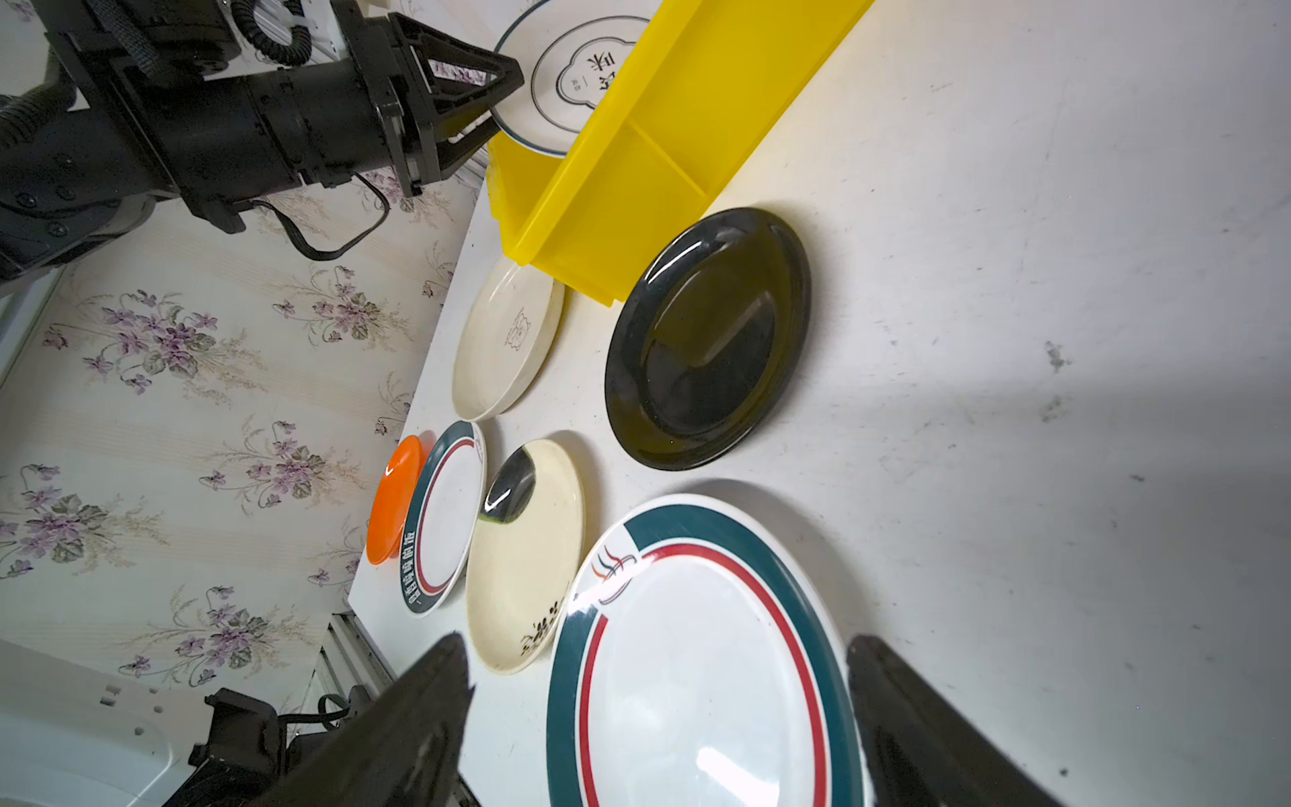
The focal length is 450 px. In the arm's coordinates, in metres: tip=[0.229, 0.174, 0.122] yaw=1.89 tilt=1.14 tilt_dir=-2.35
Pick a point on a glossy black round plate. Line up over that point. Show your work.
Glossy black round plate: at (710, 331)
Going straight down, the gripper lands at: (869, 651)
Gap right in the picture ≈ -0.056 m
Gap up in the picture ≈ 0.160 m
Picture right, in the arm's axes = (cos(yaw), sin(yaw)) = (cos(1.89), sin(1.89)) = (-0.314, 0.949)
Picture up, in the arm's axes = (-sin(yaw), cos(yaw)) = (-0.949, -0.314)
Move = gap right × picture right + gap up × picture up = -0.056 × (-0.314, 0.949) + 0.160 × (-0.949, -0.314) = (-0.134, -0.103) m
Goal = tip + move = (0.229, 0.174) + (-0.134, -0.103) = (0.095, 0.071) m
Distance to move = √((-0.134)² + (-0.103)²) = 0.169 m
Lined up before the move (within 0.02 m)? 0.169 ≥ 0.02, so no
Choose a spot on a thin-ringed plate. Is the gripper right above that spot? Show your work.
Thin-ringed plate: at (437, 525)
Going straight down, the gripper lands at: (869, 651)
Gap right in the picture ≈ -0.421 m
Gap up in the picture ≈ 0.111 m
Picture right, in the arm's axes = (cos(yaw), sin(yaw)) = (cos(1.89), sin(1.89)) = (-0.314, 0.949)
Picture up, in the arm's axes = (-sin(yaw), cos(yaw)) = (-0.949, -0.314)
Move = gap right × picture right + gap up × picture up = -0.421 × (-0.314, 0.949) + 0.111 × (-0.949, -0.314) = (0.027, -0.434) m
Goal = tip + move = (0.229, 0.174) + (0.027, -0.434) = (0.256, -0.260) m
Distance to move = √(0.027² + (-0.434)²) = 0.435 m
Lined up (within 0.02 m)? 0.435 ≥ 0.02, so no
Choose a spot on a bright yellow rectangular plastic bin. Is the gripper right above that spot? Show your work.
Bright yellow rectangular plastic bin: at (719, 65)
Going straight down, the gripper lands at: (869, 651)
Gap right in the picture ≈ 0.002 m
Gap up in the picture ≈ 0.273 m
Picture right, in the arm's axes = (cos(yaw), sin(yaw)) = (cos(1.89), sin(1.89)) = (-0.314, 0.949)
Picture up, in the arm's axes = (-sin(yaw), cos(yaw)) = (-0.949, -0.314)
Move = gap right × picture right + gap up × picture up = 0.002 × (-0.314, 0.949) + 0.273 × (-0.949, -0.314) = (-0.260, -0.084) m
Goal = tip + move = (0.229, 0.174) + (-0.260, -0.084) = (-0.031, 0.090) m
Distance to move = √((-0.260)² + (-0.084)²) = 0.273 m
Lined up (within 0.02 m)? 0.273 ≥ 0.02, so no
